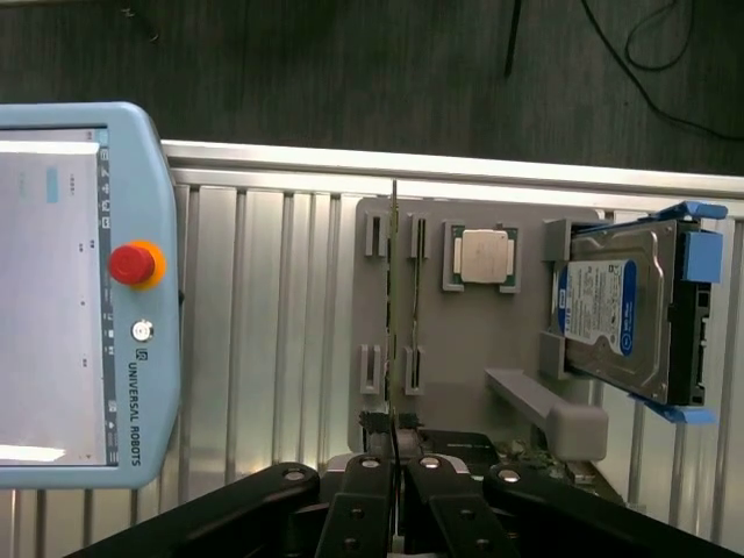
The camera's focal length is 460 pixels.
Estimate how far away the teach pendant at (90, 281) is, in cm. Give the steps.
Real size: about 29.5 cm
Endpoints: (90, 102), (90, 488)
Apparent size = 488 - 102 = 386 px
Depth = focal length * real size / apparent size = 460 * 29.5 / 386 = 35.2 cm
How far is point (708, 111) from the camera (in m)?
1.30
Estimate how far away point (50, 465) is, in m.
0.35
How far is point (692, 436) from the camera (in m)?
0.41
